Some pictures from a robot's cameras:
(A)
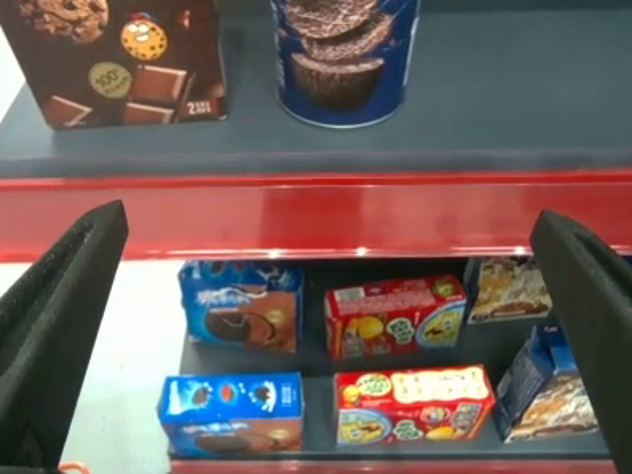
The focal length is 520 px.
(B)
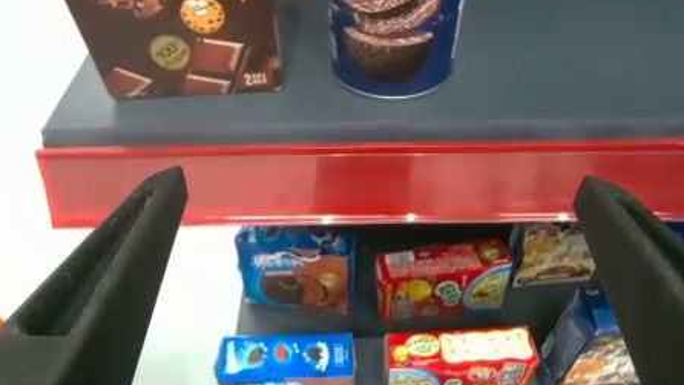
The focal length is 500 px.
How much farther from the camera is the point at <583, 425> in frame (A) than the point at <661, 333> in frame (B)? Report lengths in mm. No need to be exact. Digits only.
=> 423
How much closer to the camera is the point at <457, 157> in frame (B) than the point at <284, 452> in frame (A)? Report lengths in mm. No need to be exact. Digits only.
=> 263
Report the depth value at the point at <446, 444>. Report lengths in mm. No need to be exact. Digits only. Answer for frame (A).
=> 518
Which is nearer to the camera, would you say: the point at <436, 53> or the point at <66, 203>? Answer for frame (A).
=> point at <66, 203>
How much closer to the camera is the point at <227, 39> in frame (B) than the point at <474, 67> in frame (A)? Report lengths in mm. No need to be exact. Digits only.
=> 49
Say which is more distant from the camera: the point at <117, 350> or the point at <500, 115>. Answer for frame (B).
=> point at <500, 115>
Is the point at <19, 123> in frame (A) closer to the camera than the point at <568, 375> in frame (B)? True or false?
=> true
